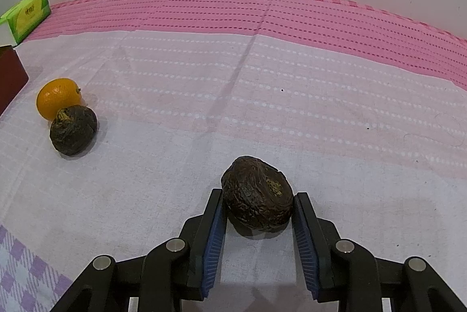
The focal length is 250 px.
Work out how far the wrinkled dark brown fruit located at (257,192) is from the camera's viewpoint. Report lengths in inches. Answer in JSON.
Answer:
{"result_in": 4.2}
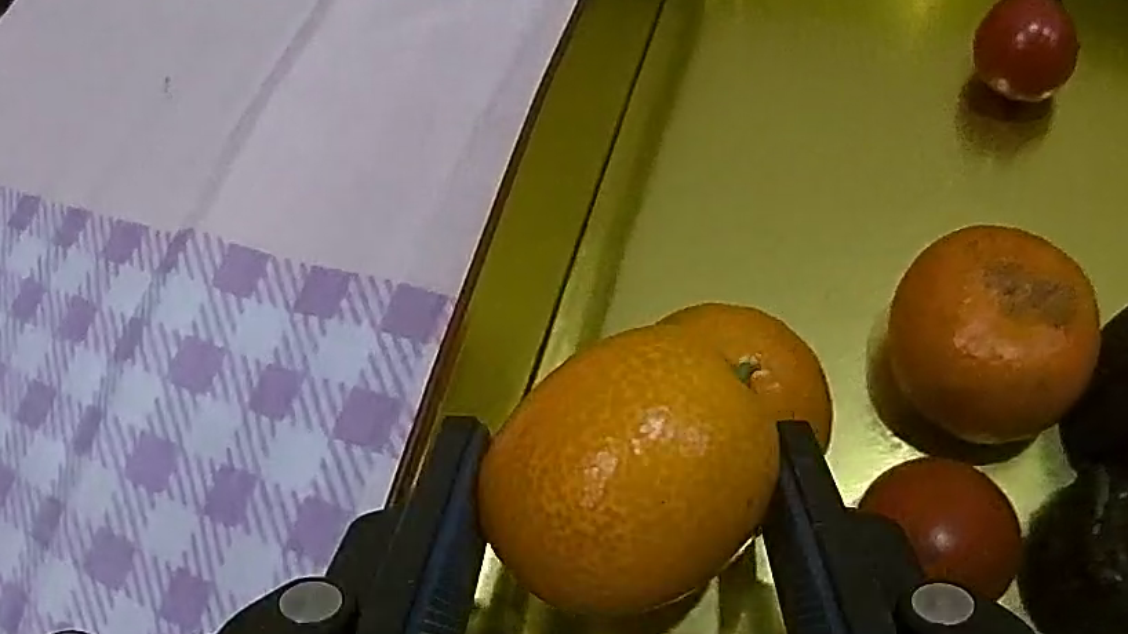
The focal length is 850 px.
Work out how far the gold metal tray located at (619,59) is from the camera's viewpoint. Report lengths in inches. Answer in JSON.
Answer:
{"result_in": 7.7}
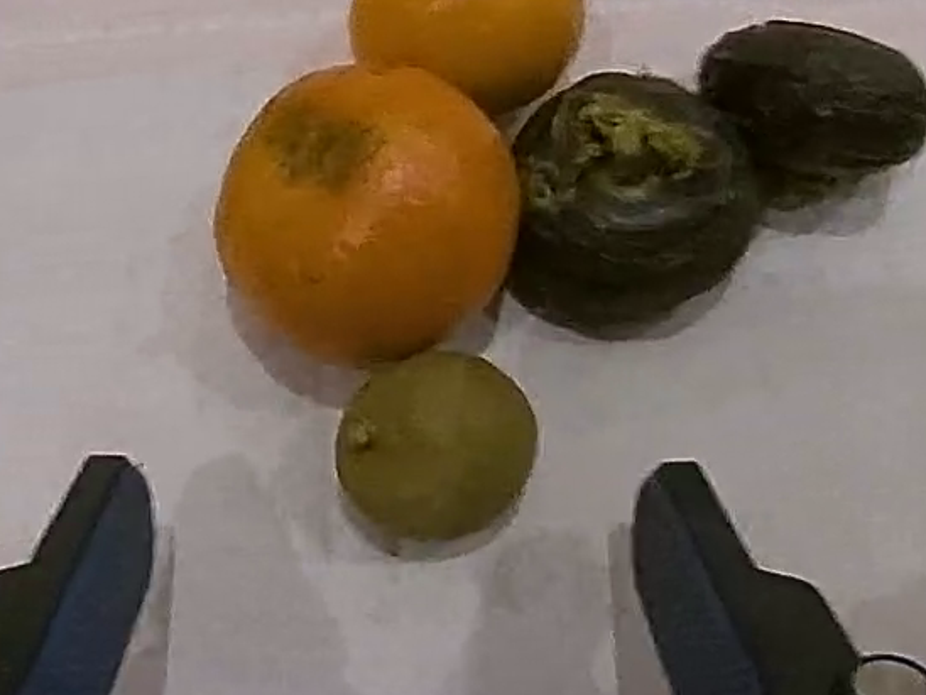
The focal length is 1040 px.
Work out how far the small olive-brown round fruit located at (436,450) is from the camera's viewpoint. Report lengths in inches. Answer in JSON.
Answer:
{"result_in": 4.9}
